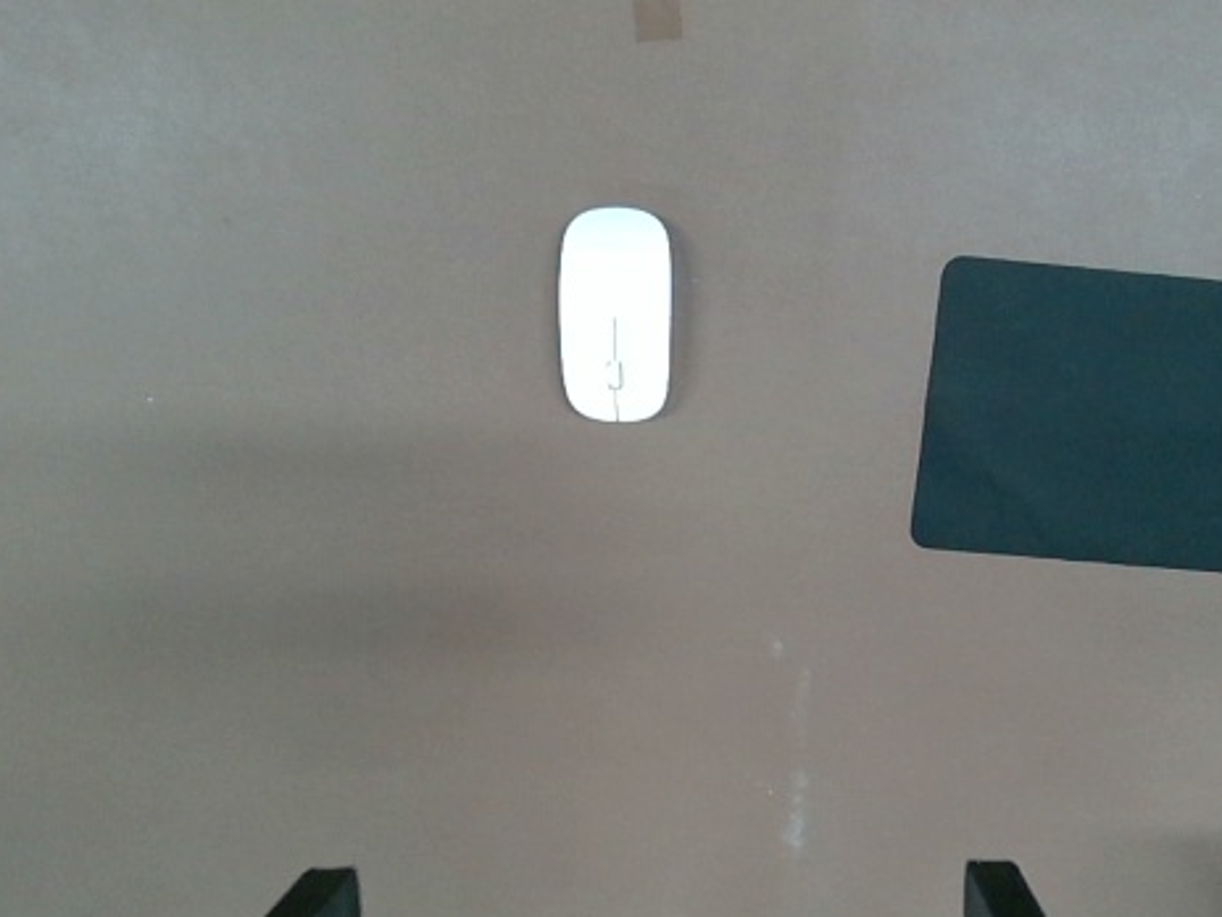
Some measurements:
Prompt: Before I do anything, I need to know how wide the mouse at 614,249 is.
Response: 5.9 centimeters

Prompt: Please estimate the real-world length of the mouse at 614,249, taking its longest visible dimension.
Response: 11.3 centimeters

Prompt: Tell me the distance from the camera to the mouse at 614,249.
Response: 53.4 centimeters

